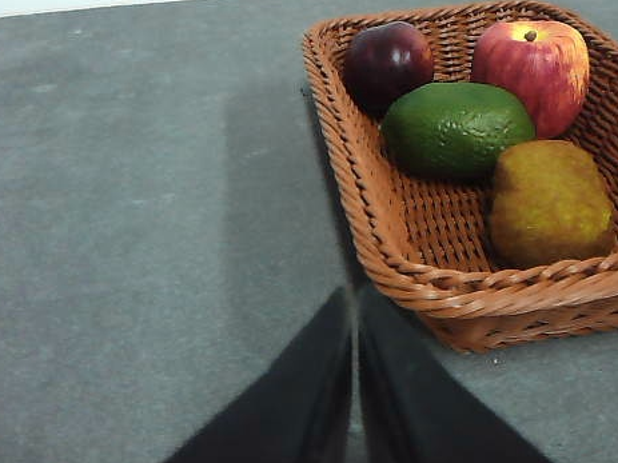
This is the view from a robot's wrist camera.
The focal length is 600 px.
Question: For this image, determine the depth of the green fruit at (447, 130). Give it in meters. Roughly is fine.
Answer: 0.32

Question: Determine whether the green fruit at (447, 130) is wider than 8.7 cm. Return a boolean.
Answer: False

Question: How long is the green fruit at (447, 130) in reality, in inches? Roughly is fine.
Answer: 3

